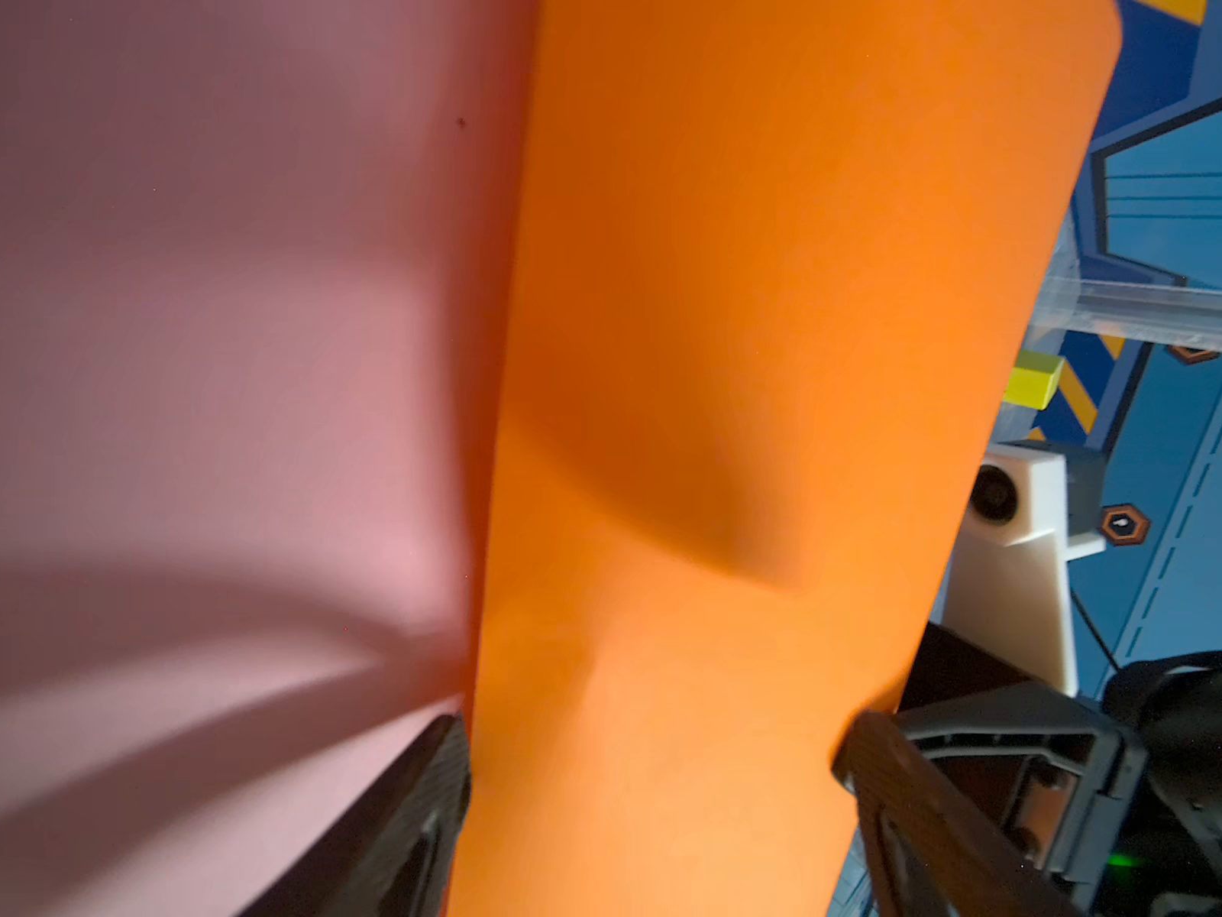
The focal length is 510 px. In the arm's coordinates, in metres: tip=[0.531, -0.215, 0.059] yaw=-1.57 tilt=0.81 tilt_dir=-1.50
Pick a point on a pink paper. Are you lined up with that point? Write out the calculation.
Pink paper: pixel (185, 396)
Spot straight below the gripper: (547, 636)
Error right in the picture ≈ -0.046 m
Error up in the picture ≈ 0.065 m
Picture right, in the arm's axes = (cos(yaw), sin(yaw)) = (cos(-1.57), sin(-1.57)) = (0.001, -1.000)
Picture up, in the arm's axes = (-sin(yaw), cos(yaw)) = (1.000, 0.001)
Move = error right * picture right + error up * picture up = -0.046 * (0.001, -1.000) + 0.065 * (1.000, 0.001) = (0.065, 0.046) m
New position = tip + move = (0.531, -0.215) + (0.065, 0.046) = (0.596, -0.169) m
Distance to move = sqrt(0.065^2 + 0.046^2) = 0.080 m
Lined up (within 0.02 m)? 0.080 >= 0.02, so no
